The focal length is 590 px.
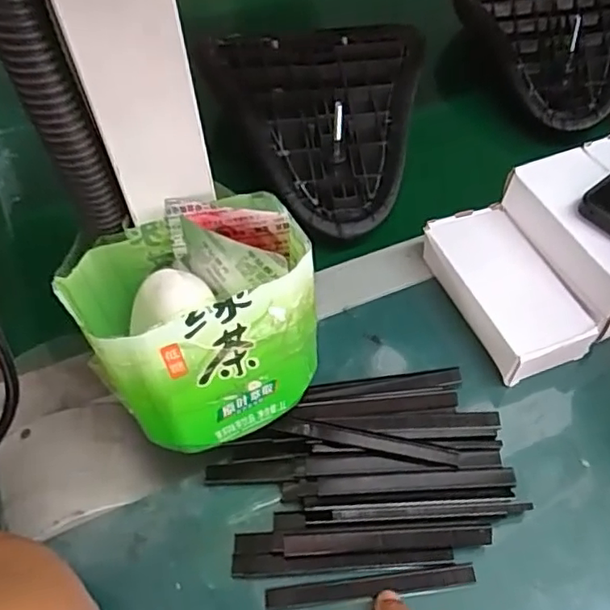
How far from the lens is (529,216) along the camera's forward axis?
0.411 metres

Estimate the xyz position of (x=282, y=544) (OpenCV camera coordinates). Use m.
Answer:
(-0.012, 0.128, 0.309)

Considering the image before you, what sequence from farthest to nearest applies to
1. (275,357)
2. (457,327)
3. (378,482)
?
(457,327)
(378,482)
(275,357)

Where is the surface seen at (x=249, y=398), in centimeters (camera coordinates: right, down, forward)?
(-2.7, 4.7, 29.4)

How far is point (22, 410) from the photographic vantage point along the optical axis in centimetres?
37.3

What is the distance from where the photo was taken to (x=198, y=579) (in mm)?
306

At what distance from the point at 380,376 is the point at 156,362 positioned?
168mm

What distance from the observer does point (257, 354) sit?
0.279 metres

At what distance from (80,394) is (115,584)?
0.121 metres

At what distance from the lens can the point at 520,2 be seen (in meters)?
0.624

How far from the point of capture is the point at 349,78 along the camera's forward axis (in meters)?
0.523

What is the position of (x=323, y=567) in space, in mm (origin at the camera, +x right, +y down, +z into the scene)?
(9, 139, 303)

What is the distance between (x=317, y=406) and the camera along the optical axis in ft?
1.158

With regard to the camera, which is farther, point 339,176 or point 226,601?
point 339,176

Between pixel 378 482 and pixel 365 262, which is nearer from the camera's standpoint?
pixel 378 482

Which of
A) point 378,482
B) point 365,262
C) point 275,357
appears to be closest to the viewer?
point 275,357

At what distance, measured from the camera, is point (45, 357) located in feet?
1.270

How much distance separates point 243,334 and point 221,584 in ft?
0.454

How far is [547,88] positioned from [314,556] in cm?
47.8

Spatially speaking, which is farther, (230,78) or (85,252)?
(230,78)

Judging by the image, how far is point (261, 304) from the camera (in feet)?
0.858

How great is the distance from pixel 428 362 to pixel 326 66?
28.4cm

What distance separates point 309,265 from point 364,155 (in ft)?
0.798
